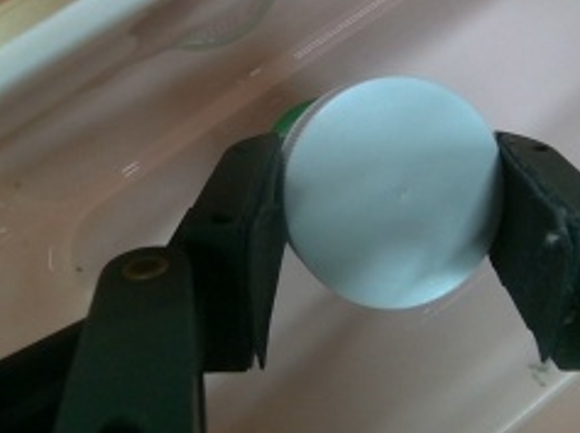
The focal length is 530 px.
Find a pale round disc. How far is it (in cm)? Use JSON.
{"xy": [390, 192], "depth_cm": 9.1}
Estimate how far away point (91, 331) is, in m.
0.057
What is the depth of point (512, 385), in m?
0.184
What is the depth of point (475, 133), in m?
0.093
